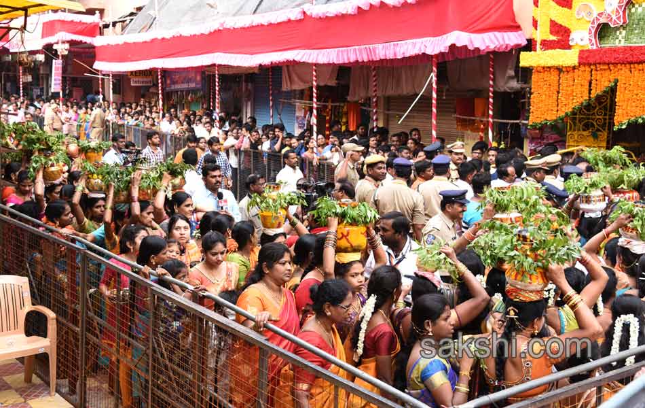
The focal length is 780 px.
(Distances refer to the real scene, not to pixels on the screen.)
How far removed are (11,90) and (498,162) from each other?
3524cm

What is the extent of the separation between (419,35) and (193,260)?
6.89 metres

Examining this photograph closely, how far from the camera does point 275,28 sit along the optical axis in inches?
637

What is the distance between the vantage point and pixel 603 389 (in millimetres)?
3846

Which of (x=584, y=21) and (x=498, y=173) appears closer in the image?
(x=498, y=173)

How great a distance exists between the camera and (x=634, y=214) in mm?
5676

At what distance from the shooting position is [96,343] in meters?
5.74

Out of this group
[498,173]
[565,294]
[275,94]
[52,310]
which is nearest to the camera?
[565,294]

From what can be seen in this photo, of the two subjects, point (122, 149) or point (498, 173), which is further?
point (122, 149)

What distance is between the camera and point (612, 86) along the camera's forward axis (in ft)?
36.1

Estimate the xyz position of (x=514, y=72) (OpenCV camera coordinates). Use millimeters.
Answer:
(3246, -2223, 13164)

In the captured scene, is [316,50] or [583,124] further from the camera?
[316,50]

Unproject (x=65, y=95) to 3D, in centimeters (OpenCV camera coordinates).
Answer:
(-1126, -475, 3409)

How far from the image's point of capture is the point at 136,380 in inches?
205

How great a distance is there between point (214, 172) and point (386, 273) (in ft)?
13.2

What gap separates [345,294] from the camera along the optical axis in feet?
14.5

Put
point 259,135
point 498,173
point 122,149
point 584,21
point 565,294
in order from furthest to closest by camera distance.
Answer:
point 259,135 → point 122,149 → point 584,21 → point 498,173 → point 565,294

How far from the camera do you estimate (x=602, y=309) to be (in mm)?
4996

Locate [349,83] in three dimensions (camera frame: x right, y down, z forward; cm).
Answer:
(65, -283, 1838)

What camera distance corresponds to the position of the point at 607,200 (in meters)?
7.49

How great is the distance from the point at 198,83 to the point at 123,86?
776cm

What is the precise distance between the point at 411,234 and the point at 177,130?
46.0 feet

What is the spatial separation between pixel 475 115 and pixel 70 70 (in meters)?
24.6
